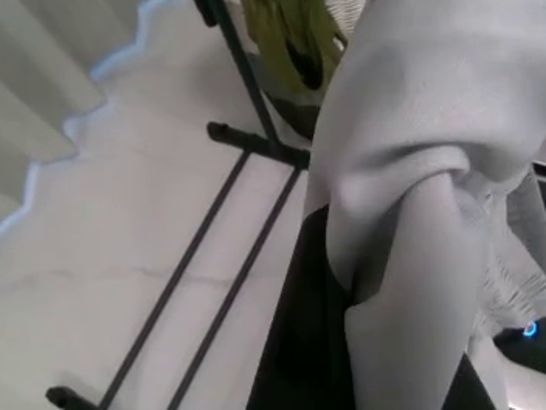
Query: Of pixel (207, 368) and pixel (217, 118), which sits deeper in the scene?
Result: Pixel (217, 118).
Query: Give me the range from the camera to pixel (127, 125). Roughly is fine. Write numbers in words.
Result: Five feet.
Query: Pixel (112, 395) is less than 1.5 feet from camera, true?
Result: No.
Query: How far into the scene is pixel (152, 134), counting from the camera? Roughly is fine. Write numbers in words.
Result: Four feet.
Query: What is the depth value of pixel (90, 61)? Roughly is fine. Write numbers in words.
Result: Five feet.
